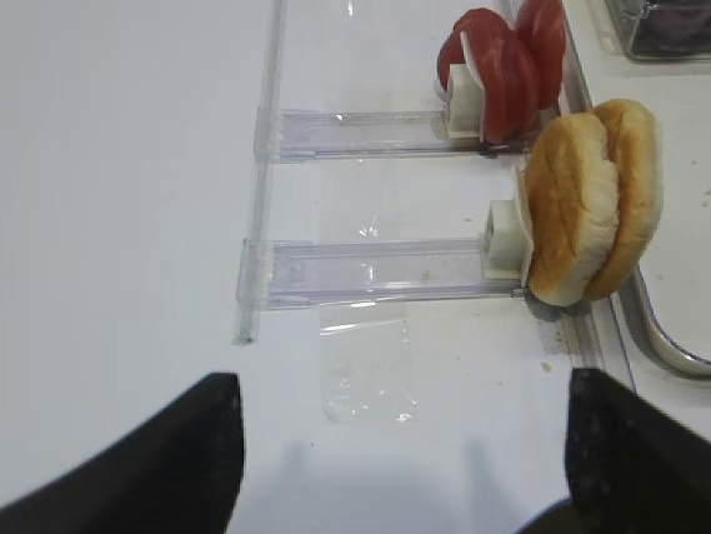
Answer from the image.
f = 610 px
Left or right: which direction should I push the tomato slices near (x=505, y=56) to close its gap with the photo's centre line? Left.
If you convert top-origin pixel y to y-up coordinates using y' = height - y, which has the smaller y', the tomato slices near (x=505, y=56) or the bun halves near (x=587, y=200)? The bun halves.
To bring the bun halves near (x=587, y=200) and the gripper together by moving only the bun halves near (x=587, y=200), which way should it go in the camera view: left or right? Left.
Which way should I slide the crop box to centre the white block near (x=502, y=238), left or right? Right.
